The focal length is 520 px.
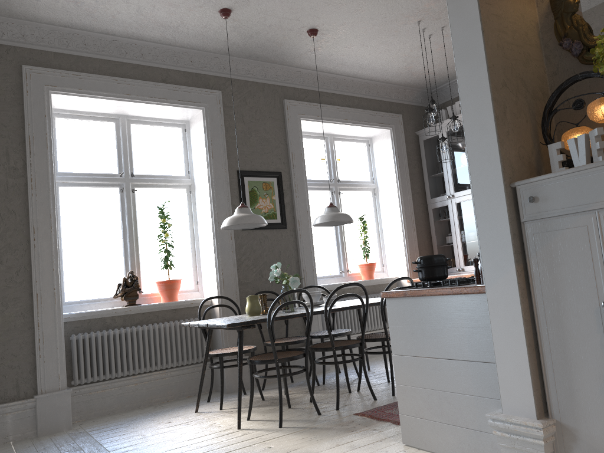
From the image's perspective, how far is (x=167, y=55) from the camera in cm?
504

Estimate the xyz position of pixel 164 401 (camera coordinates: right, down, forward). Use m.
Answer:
(-1.46, 1.60, 4.78)

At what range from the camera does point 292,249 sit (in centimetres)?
557

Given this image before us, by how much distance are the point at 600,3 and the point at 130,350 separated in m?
4.26

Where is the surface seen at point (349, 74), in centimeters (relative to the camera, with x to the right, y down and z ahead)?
(29, -177, 610)

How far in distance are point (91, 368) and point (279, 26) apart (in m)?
3.46

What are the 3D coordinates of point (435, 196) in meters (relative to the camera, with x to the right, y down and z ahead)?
(1.41, -0.39, 6.65)

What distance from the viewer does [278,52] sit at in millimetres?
5334

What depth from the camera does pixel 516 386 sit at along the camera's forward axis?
7.37 feet

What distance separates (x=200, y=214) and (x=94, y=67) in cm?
166

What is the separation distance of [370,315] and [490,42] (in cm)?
431

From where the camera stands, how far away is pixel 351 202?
36.8 feet

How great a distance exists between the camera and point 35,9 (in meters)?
4.12

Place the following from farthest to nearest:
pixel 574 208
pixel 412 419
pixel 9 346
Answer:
1. pixel 9 346
2. pixel 412 419
3. pixel 574 208

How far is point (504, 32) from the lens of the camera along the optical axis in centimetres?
243

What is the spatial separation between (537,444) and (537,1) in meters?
2.09

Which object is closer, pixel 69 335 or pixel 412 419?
pixel 412 419

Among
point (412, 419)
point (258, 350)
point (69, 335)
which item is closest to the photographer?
point (412, 419)

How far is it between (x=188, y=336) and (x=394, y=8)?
140 inches

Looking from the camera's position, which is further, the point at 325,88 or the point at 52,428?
the point at 325,88

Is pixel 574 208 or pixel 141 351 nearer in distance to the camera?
pixel 574 208

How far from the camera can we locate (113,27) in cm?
450

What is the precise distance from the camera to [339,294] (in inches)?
240
